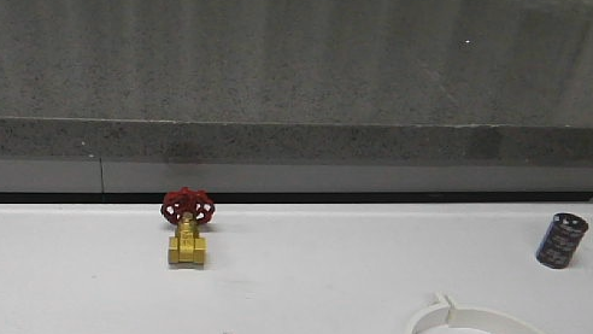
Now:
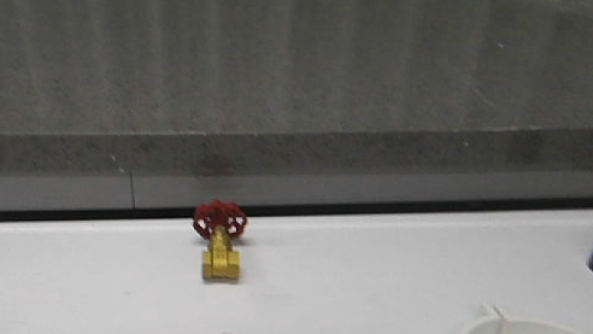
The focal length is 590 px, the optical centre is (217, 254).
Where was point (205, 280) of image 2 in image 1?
[171, 265]
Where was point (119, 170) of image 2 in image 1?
[89, 155]
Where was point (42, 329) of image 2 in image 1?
[9, 312]
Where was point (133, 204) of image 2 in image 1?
[102, 189]
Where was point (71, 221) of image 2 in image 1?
[41, 204]
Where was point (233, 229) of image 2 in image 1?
[200, 216]
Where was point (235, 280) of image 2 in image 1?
[201, 265]
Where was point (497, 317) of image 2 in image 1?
[447, 305]
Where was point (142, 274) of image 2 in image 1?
[110, 259]
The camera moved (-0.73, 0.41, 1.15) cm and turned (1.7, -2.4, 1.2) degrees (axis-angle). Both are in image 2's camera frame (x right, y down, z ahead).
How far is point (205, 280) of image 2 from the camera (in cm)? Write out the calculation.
Match in image 1: (171, 265)
Lens distortion: small
Without the rotation = (171, 265) rotated by (-1.7, 2.4, -1.2) degrees = (196, 283)
Disparity in x = 196 - 205 = -9 px, too small to triangulate
Depth by eye: about 53.2 cm
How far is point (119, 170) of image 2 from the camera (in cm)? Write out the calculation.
Match in image 1: (89, 155)
Lens distortion: small
Without the rotation = (89, 155) rotated by (-1.7, 2.4, -1.2) degrees = (113, 176)
Disparity in x = 113 - 119 = -6 px, too small to triangulate
Depth by eye: about 58.6 cm
